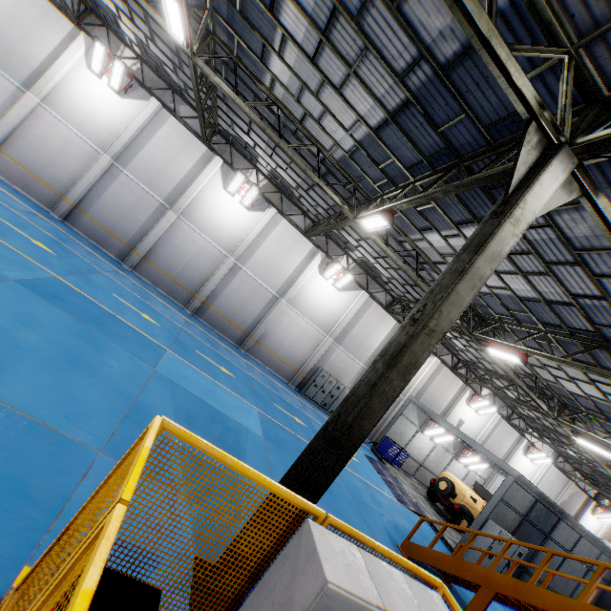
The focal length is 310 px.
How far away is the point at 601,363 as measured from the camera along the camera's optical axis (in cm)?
1077

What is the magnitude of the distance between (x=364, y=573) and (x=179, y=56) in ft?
57.1

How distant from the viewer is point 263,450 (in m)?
9.12

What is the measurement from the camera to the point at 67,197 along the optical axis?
15.5 m

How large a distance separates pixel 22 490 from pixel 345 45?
9763 mm

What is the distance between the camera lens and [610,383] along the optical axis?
453 inches

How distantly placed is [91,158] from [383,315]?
1925cm

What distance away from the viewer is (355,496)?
11039 millimetres

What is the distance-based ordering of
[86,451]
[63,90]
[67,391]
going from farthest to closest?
1. [63,90]
2. [67,391]
3. [86,451]

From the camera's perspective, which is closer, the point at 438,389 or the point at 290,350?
the point at 290,350

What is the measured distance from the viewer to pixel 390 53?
6.38m

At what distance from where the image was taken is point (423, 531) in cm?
1309

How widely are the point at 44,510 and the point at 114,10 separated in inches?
746

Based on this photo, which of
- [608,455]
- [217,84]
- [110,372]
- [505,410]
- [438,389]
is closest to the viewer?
[110,372]

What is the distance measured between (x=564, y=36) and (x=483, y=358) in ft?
59.6

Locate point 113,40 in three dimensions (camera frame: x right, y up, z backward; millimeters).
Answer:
(-9672, 13319, -15359)

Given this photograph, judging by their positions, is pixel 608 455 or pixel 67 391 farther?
pixel 608 455

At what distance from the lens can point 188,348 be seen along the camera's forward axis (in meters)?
12.3

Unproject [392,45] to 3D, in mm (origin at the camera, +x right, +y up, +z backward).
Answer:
(1771, 5276, -6195)

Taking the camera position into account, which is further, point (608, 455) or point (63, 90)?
point (63, 90)

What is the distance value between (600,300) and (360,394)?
8217 millimetres

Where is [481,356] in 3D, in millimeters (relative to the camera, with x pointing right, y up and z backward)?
(11036, -3200, -19141)

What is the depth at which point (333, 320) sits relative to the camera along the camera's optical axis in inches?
802
